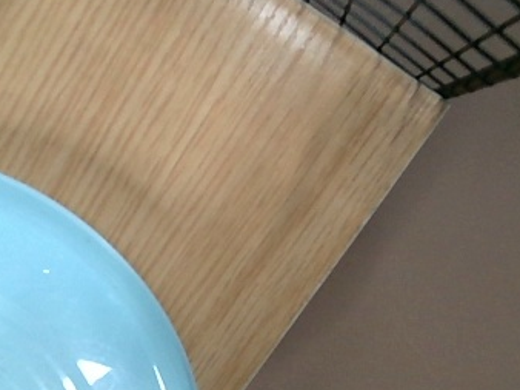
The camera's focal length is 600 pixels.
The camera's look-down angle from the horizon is 84°.
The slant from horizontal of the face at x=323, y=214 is 2°.
